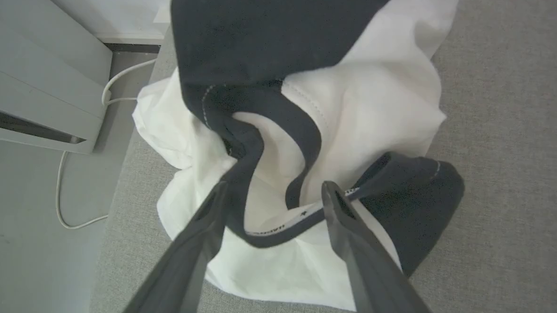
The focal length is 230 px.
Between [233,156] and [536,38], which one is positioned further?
[536,38]

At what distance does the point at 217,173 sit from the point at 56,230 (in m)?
0.863

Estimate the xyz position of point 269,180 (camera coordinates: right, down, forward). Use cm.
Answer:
(-0.5, 1.4, 13.6)

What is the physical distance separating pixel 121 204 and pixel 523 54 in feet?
1.315

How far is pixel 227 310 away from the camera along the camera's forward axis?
0.179 metres

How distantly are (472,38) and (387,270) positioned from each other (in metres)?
0.246

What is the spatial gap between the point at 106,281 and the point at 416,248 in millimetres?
268

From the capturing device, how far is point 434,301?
0.485 ft

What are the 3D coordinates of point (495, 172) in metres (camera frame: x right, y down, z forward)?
(0.158, 0.011, 0.161)

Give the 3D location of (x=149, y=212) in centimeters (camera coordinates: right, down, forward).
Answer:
(-12.2, 5.3, 22.1)

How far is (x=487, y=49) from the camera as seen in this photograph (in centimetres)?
19.4

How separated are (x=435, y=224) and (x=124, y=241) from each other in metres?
0.258

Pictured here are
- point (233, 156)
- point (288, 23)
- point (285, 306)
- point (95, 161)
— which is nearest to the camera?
point (288, 23)

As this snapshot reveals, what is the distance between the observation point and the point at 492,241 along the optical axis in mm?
149

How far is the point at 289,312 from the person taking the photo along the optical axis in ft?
0.549

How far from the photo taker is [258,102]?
0.415ft

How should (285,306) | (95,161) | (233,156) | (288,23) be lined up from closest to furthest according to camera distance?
(288,23), (233,156), (285,306), (95,161)

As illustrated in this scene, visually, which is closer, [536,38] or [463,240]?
[463,240]

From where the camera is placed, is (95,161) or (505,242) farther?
(95,161)

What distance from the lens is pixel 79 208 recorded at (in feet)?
2.257

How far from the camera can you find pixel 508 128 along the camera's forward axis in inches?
6.61

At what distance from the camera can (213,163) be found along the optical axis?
5.30 inches

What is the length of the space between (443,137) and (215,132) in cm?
16.9
